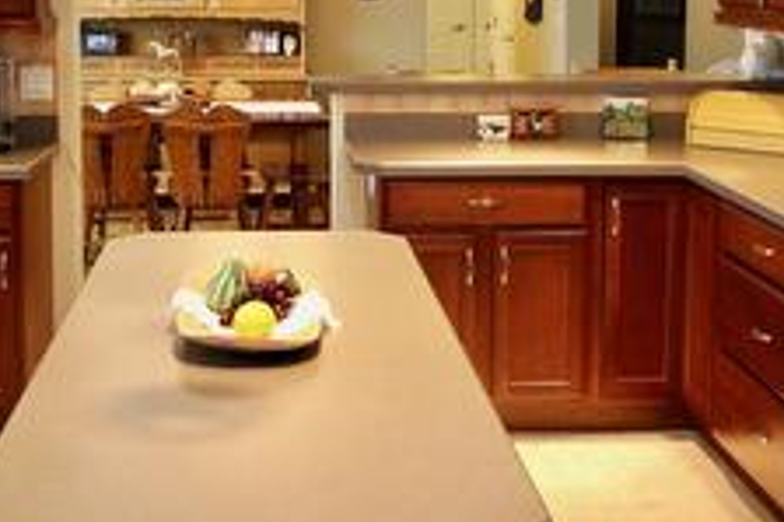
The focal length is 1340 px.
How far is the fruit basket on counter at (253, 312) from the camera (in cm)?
218.6
